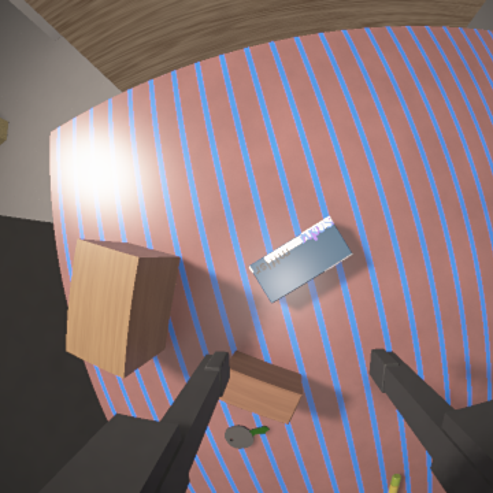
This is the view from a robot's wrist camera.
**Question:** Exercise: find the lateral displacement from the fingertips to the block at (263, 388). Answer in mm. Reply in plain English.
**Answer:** The TCP must translate sideways to align with the block at (263, 388), by 23 millimetres to the left.

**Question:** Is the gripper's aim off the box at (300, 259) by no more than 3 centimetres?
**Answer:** no

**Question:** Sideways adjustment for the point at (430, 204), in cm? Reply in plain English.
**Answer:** The lateral shift required before the jaws line up with the point at (430, 204) is 12.4 centimetres to the right.

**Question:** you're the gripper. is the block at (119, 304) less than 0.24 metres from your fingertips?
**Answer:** yes

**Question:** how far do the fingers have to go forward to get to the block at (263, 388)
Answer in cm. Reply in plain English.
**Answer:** The gripper's remaining advance to be level with the block at (263, 388) is 5.3 centimetres.

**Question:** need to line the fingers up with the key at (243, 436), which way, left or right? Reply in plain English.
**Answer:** To reach the key at (243, 436), the hand has to go left.

